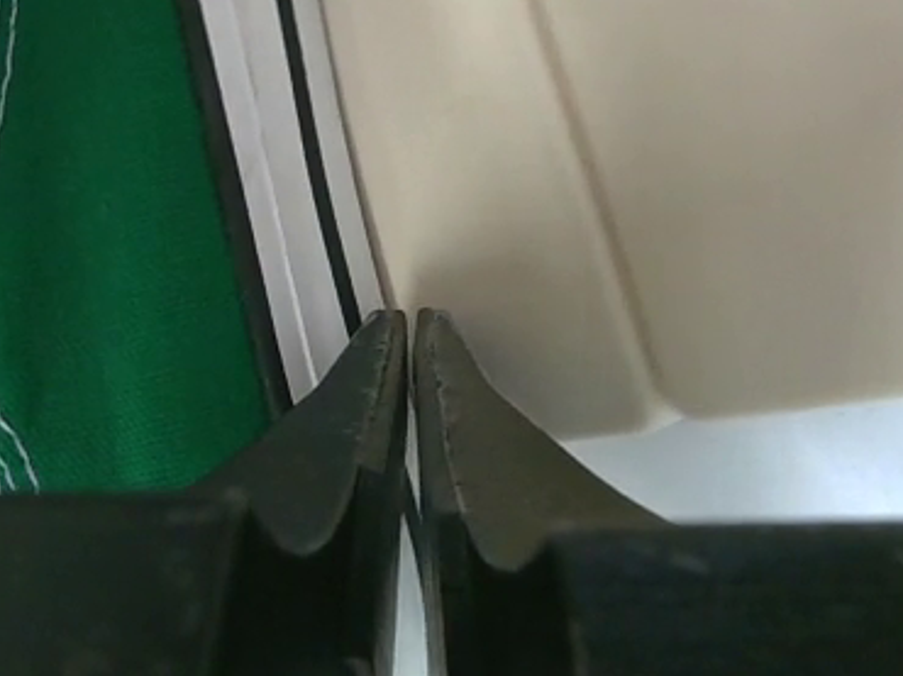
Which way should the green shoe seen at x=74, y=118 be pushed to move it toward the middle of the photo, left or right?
right
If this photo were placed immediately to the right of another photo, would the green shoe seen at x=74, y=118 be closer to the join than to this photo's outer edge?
yes
